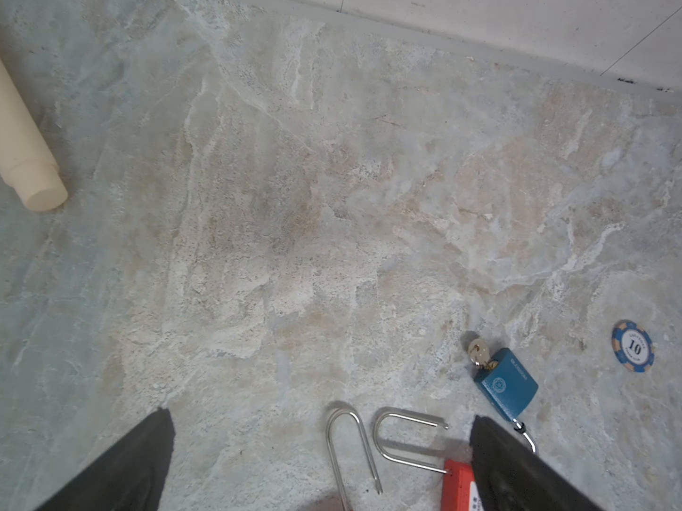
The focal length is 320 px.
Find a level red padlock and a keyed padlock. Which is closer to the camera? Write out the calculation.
Level red padlock: at (459, 488), depth ≈ 20.8 cm
Keyed padlock: at (503, 380), depth ≈ 23.8 cm
Depths: 20.8 < 23.8
Answer: level red padlock
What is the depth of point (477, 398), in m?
0.25
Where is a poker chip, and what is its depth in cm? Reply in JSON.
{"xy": [632, 345], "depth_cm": 27.9}
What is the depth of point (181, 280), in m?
0.23
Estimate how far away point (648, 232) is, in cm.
31.7
